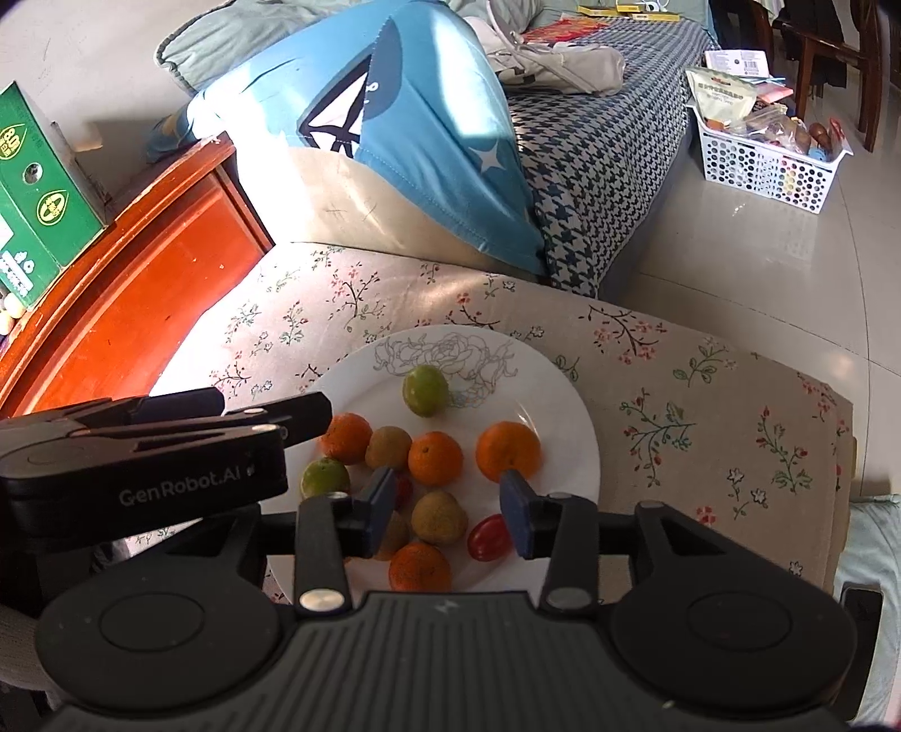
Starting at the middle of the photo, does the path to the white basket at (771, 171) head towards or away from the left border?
Away from.

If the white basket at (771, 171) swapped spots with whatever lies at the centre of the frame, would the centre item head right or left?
Right.

